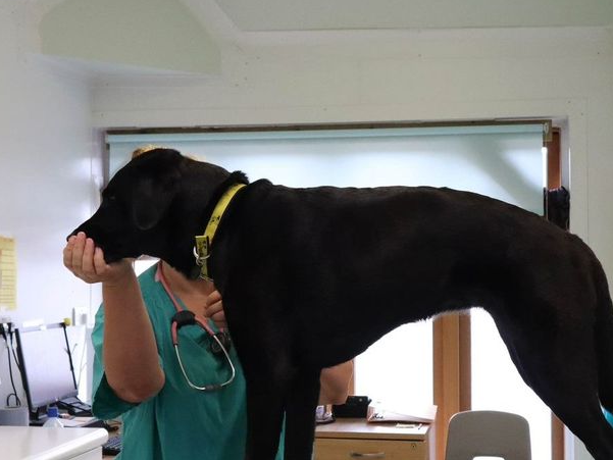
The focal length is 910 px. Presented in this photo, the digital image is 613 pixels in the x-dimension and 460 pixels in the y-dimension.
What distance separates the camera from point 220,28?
3610mm

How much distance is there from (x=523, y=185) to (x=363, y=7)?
94cm

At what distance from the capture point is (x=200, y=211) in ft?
2.96

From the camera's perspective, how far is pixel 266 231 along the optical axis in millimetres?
872

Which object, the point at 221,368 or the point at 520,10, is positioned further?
the point at 520,10

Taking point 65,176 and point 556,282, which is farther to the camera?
point 65,176

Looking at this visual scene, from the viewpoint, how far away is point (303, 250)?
858 millimetres

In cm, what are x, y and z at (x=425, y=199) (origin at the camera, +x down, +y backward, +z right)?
(-3, -86, 11)

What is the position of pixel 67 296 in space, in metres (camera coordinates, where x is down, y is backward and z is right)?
(0.27, -3.67, -0.96)

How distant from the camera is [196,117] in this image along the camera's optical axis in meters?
3.72

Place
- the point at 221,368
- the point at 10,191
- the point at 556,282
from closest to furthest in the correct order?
the point at 556,282 < the point at 221,368 < the point at 10,191

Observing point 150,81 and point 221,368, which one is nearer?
point 221,368

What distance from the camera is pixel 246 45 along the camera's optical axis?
3653 mm

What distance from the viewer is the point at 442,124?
358cm

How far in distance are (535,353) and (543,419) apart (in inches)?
122

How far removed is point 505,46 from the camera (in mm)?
3494

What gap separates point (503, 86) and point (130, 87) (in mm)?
1538

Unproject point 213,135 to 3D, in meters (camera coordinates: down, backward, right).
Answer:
(-0.39, -3.75, -0.38)

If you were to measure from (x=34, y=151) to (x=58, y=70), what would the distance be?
0.36 m

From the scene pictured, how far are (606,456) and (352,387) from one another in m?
3.13

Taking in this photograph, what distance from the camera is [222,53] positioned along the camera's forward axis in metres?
3.68

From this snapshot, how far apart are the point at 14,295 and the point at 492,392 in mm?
1948

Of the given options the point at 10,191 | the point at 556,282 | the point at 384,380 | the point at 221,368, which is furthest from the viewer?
the point at 384,380
